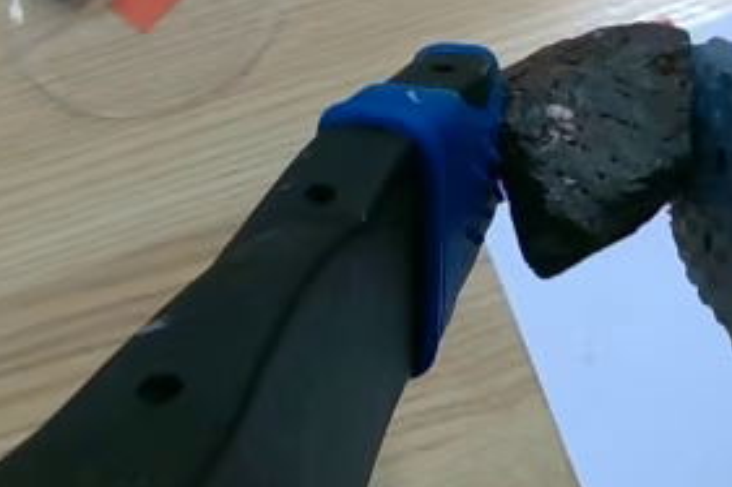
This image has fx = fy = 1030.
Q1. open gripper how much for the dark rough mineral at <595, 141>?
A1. About 2.4 centimeters, judging by the image.

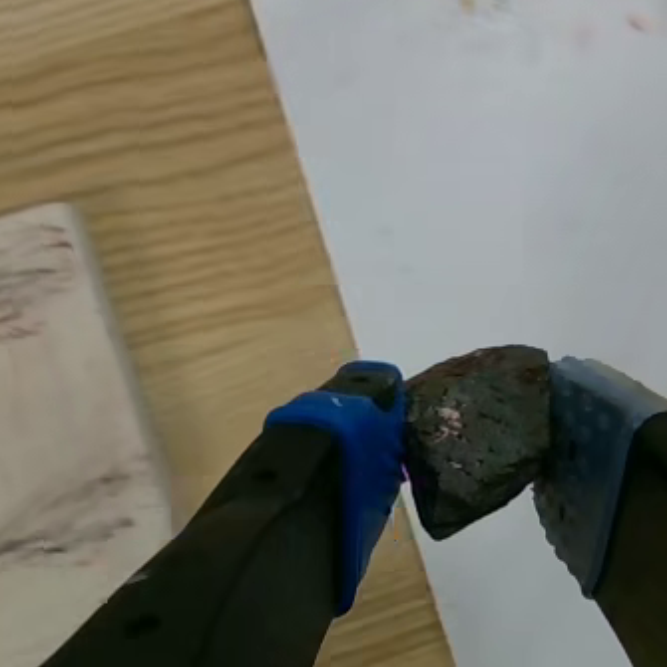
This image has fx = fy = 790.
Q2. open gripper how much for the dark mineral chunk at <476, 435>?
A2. About 2.3 centimeters, judging by the image.

